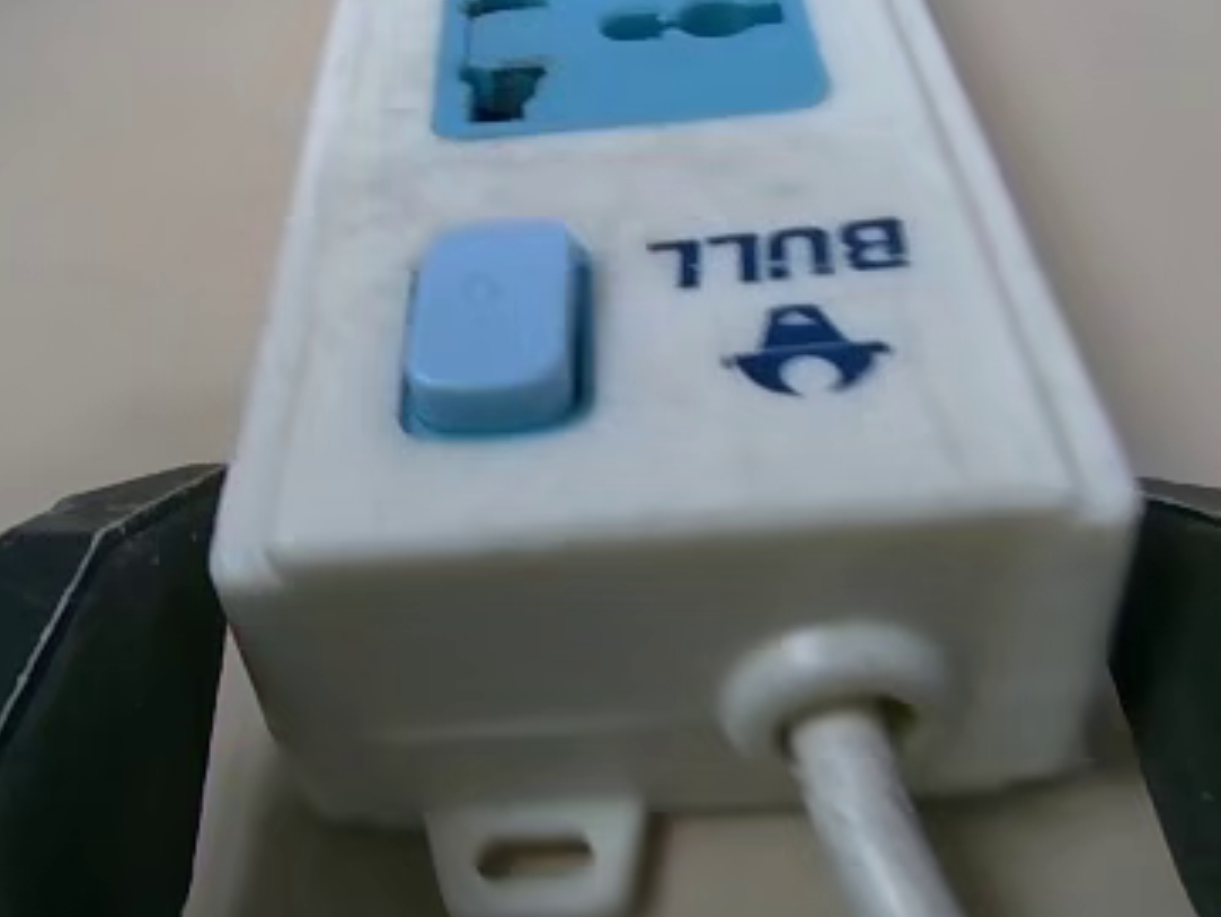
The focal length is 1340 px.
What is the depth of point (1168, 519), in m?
0.08
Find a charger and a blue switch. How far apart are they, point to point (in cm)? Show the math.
Charger: pixel (681, 472), depth ≈ 7.9 cm
Blue switch: pixel (502, 285), depth ≈ 8.8 cm
Offset in the image plane ≈ 1.6 cm
Depth offset = 8.8 - 7.9 = 0.9 cm
Distance = √(offset in the image plane² + depth offset²) = √(1.6² + 0.9²) = 1.8 cm
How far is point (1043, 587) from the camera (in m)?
0.08
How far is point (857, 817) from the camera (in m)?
0.08
